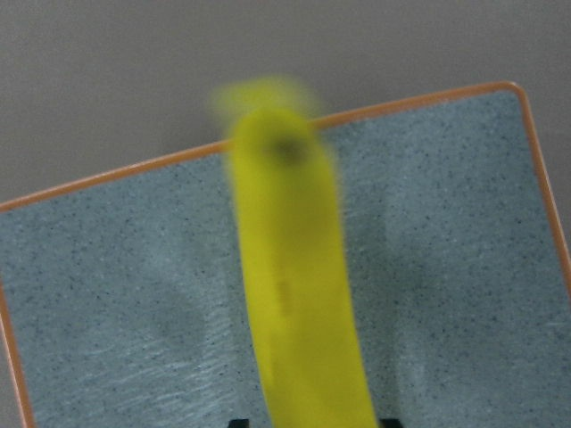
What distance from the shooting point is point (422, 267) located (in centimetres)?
16.7

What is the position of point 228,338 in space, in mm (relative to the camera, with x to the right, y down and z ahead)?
(-23, 50, 168)

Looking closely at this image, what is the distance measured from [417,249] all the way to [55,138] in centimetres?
18.7

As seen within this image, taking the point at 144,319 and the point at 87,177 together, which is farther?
the point at 87,177

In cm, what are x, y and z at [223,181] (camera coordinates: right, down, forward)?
(-2.4, -1.3, 15.9)

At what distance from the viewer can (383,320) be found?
0.567 feet

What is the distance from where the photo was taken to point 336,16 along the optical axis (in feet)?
0.716

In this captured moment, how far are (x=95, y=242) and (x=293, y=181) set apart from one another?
0.078 meters

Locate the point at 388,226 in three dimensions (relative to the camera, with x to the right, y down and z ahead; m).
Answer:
(0.041, 0.004, 0.165)

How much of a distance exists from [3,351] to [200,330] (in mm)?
120

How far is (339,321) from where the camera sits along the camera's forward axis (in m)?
0.158

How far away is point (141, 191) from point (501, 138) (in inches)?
5.39

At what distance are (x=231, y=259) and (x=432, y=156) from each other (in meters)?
0.088

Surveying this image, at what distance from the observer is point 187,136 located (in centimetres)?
21.6

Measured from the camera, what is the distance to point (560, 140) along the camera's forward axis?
218mm

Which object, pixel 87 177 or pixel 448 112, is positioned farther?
pixel 87 177

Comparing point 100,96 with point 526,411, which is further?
point 100,96

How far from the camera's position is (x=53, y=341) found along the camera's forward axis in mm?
156

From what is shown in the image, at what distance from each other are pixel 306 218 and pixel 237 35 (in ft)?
0.393

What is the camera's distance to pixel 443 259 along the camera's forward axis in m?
0.166

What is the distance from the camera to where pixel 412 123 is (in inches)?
6.20
